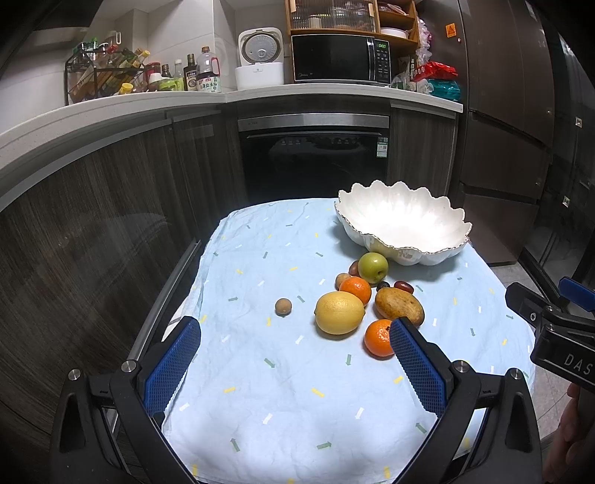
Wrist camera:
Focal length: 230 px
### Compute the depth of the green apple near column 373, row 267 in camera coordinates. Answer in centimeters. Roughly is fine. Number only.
33

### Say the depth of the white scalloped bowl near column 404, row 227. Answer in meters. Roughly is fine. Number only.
0.47

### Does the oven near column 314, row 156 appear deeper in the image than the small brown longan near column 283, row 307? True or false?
true

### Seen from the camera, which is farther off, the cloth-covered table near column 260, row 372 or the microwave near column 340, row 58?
microwave

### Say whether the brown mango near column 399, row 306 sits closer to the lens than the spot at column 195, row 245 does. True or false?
true

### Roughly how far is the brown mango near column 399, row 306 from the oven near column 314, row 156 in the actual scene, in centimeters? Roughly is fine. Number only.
73

